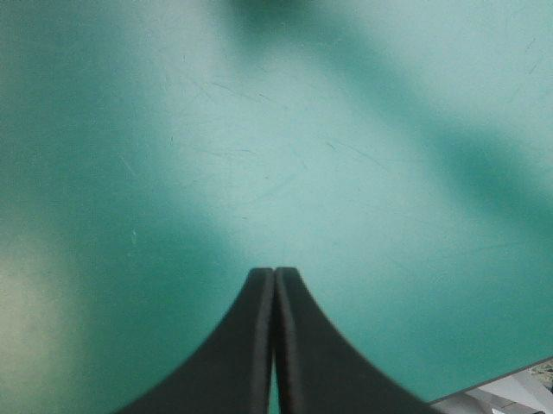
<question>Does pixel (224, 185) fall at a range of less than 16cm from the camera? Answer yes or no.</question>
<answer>no</answer>
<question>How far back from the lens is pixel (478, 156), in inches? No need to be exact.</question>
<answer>Looks like 13in.</answer>
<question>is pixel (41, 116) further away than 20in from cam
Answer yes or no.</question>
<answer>no</answer>
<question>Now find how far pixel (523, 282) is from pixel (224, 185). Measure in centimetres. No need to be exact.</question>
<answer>I get 24cm.</answer>
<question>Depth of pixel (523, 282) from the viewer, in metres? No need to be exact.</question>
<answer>I'd say 0.33m.</answer>
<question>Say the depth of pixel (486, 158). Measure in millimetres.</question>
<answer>Maybe 335mm.</answer>
